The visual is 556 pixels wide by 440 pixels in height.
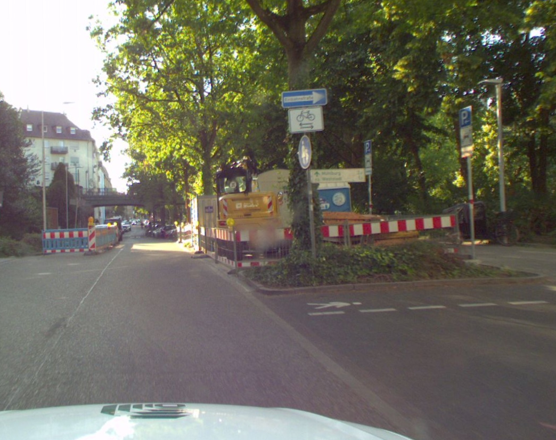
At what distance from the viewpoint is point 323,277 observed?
9691mm

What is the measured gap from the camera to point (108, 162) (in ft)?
80.7

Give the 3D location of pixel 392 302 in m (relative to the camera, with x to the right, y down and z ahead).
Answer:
(1.55, 1.20, 8.52)

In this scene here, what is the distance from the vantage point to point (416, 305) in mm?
8272

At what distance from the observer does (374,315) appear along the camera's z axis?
7.59m

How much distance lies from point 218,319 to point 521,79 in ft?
52.1

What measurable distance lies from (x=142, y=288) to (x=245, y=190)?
6683 millimetres

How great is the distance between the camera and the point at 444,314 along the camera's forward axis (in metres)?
7.67

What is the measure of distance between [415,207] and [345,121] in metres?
7.15

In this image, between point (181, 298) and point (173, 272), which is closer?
point (181, 298)

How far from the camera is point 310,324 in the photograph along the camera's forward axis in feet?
23.1

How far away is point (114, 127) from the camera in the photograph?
23863 mm

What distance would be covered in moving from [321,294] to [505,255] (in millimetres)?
6465

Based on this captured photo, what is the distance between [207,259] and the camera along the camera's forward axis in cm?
1604

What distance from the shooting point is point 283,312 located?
7693mm

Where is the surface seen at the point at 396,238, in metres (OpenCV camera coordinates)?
(2.61, 0.42, 13.76)

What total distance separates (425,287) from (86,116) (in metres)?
18.4

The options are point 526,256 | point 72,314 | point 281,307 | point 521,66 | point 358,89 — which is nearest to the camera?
point 72,314

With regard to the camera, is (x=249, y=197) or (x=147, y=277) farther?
(x=249, y=197)

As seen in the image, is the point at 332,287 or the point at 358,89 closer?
the point at 332,287

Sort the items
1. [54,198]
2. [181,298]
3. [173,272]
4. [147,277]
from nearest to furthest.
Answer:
[181,298]
[147,277]
[173,272]
[54,198]

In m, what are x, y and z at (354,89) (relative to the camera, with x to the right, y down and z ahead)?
(3.22, -6.14, 26.28)

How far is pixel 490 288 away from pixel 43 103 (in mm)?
20976
